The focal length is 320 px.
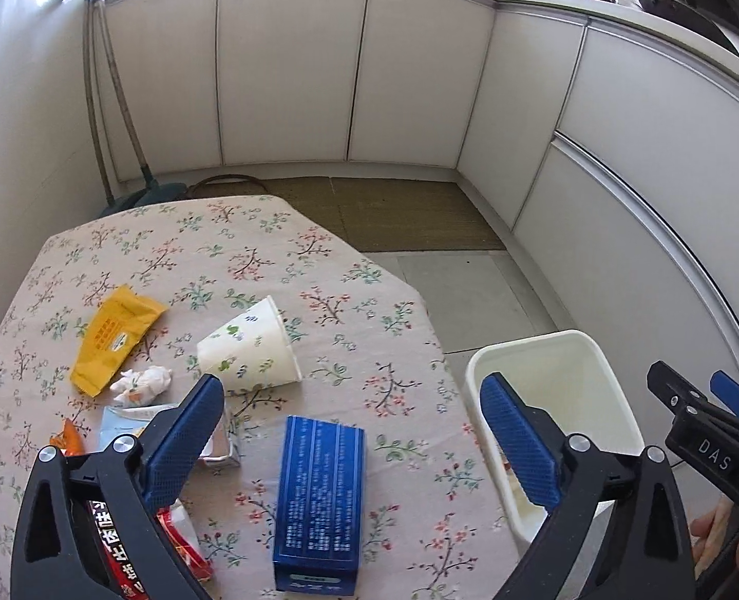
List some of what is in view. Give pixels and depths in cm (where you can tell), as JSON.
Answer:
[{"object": "white cup", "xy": [250, 350], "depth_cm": 24.4}, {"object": "red wrapper", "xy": [113, 549]}, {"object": "mustard-yellow packet", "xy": [113, 341], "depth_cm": 24.6}, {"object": "deep blue box", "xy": [317, 503], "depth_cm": 17.3}]

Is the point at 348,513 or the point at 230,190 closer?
the point at 348,513

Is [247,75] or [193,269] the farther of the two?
[247,75]

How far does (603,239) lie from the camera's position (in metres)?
0.511

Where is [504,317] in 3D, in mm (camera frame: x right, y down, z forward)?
(330, 44, 726)

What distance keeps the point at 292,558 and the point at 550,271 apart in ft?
2.516

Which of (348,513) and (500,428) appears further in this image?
(348,513)

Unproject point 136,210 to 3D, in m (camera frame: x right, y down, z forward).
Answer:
(-0.354, -0.135, 0.373)

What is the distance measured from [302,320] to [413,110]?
84.3cm

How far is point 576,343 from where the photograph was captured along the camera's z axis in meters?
0.358

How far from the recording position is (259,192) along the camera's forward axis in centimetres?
92.1

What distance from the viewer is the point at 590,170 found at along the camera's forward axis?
20.02 inches

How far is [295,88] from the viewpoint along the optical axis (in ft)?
2.395

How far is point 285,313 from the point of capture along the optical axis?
32.0cm

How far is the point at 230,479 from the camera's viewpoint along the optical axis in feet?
0.663

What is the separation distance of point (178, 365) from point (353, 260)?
243 millimetres

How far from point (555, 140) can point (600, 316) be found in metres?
0.415

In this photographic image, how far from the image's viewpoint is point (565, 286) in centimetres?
63.7
